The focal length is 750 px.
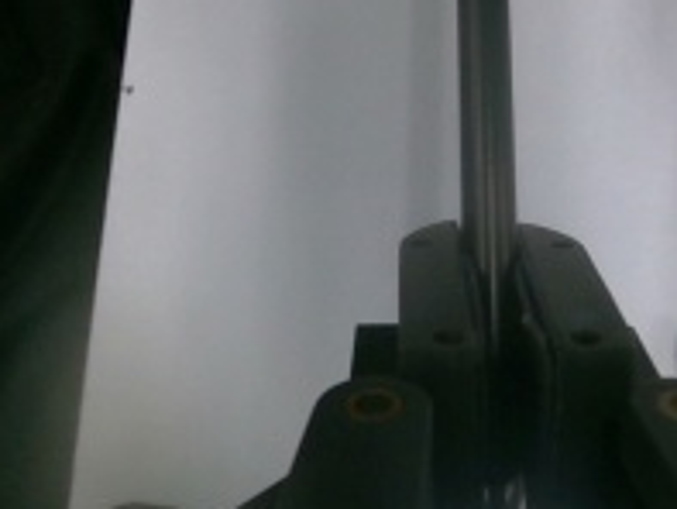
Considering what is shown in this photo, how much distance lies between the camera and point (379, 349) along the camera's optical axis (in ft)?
0.288

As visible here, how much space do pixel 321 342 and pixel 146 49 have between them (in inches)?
3.42

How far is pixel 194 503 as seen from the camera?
0.188 metres

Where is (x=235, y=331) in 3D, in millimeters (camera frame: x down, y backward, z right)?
(19, -186, -24)

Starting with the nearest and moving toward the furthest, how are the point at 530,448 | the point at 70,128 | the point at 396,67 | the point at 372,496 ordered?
the point at 372,496
the point at 530,448
the point at 396,67
the point at 70,128

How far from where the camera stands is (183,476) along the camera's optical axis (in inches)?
7.43

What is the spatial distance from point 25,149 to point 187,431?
0.425 feet

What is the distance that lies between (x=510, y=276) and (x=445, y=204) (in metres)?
0.079

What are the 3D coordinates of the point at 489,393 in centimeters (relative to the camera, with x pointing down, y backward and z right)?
(1.7, -8.9, 1.8)

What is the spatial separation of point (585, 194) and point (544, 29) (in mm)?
40

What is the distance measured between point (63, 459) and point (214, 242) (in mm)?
125

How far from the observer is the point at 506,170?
9.8cm

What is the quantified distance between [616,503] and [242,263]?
125 millimetres

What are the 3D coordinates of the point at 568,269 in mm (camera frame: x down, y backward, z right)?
(2, -89, 28)

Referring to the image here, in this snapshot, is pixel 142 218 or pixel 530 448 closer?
pixel 530 448

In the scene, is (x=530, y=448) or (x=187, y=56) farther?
(x=187, y=56)

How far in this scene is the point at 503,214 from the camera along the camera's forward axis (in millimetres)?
97

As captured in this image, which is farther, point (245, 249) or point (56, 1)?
point (56, 1)

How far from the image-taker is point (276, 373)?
7.20 inches

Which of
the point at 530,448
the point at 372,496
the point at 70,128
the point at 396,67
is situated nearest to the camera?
the point at 372,496

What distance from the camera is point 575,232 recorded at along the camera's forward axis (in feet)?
0.539

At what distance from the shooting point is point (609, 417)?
0.242 feet

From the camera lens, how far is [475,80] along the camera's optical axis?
9.7 cm
